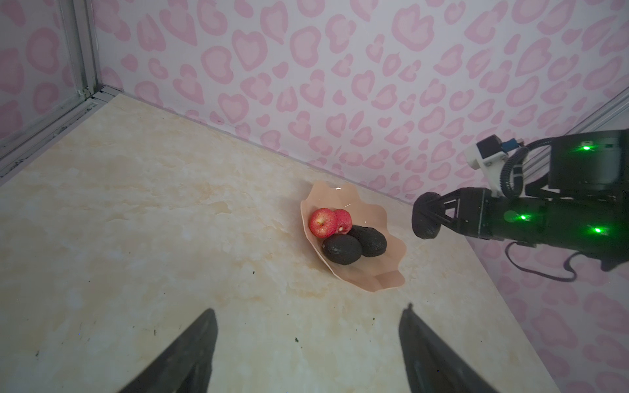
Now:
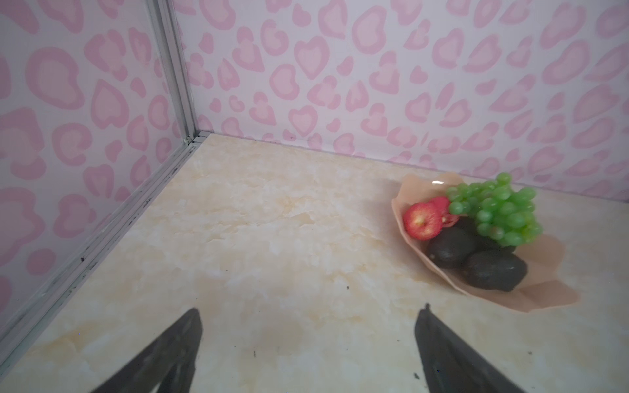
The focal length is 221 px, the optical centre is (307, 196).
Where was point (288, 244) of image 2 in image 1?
[201, 230]
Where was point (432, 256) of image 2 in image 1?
[324, 250]
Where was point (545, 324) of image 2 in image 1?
[387, 299]
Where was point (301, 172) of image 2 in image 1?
[224, 160]
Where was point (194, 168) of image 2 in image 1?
[93, 133]
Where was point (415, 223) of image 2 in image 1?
[316, 222]
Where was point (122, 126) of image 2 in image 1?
out of view
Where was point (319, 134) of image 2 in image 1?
[248, 125]
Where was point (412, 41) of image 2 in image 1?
[338, 68]
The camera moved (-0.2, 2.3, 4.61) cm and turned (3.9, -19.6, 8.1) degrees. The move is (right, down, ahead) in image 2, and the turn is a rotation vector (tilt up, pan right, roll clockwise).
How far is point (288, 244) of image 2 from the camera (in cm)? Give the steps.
Same point in image 1: (201, 230)
Lens distortion: small
Corrected for the turn = (201, 230) rotated by (-3.9, 19.6, -8.1) degrees = (289, 250)
Shift in y = 250 − 244 = 6 px, too small to triangulate
Estimated depth ≈ 35.4 cm
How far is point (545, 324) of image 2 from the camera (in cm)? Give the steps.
Same point in image 1: (387, 299)
Lens distortion: small, but non-square pixels can throw off triangulation
Estimated depth ≈ 31.0 cm
